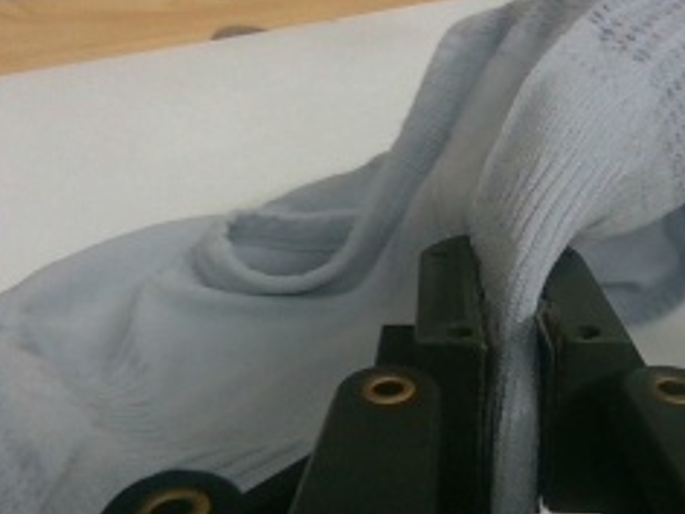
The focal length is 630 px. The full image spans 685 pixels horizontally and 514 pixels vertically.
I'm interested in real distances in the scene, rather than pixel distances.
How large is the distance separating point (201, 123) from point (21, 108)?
0.078 metres

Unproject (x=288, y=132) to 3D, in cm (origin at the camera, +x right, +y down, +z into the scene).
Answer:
(-2.7, -6.6, 34.2)

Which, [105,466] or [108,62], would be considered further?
[108,62]

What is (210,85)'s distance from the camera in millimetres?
354

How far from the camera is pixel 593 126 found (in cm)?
9.6

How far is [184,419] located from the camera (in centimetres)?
21.7

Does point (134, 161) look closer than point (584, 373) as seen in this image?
No

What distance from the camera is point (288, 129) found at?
34.4 centimetres

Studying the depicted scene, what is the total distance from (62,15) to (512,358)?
39.8 centimetres

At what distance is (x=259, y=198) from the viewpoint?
30.6 cm

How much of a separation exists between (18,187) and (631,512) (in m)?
0.280

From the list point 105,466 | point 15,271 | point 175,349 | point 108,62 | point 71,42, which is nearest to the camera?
point 105,466

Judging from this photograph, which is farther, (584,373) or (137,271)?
(137,271)

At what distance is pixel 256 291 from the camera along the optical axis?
242mm

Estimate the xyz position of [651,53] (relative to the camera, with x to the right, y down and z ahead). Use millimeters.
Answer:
(52, -34, 100)

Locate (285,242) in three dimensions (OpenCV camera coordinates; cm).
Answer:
(-2.1, -0.6, 25.3)

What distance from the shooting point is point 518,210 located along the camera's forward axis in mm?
95

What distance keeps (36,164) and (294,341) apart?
0.150m

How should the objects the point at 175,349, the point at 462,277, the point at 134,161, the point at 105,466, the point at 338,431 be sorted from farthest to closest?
the point at 134,161 > the point at 175,349 > the point at 105,466 > the point at 462,277 > the point at 338,431

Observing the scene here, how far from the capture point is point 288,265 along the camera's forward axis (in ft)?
0.817

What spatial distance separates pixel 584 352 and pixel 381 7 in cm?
46.2

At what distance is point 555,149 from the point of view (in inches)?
3.76
